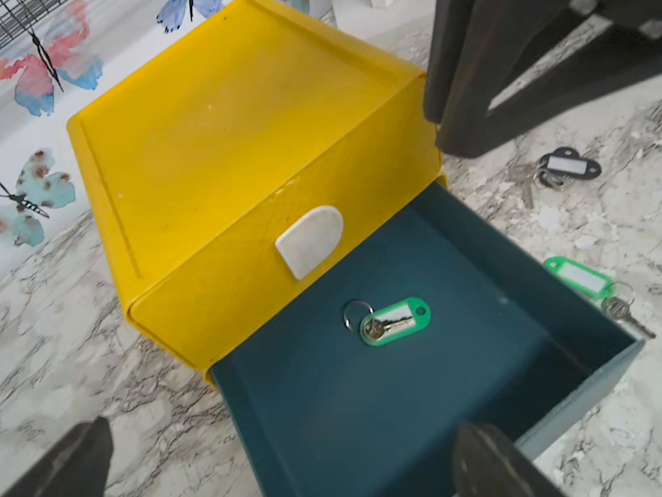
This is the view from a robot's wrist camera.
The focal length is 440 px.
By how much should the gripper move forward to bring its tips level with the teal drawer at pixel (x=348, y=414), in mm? Around 123 millimeters.
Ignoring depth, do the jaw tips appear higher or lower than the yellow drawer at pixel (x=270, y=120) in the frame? Lower.
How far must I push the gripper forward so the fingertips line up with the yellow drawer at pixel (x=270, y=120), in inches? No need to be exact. Around 7 inches.
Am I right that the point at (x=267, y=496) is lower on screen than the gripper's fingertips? Yes.
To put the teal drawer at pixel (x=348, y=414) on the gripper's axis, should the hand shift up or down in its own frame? Down.
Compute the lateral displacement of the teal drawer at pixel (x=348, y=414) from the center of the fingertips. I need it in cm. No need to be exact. Right: 4 centimeters.
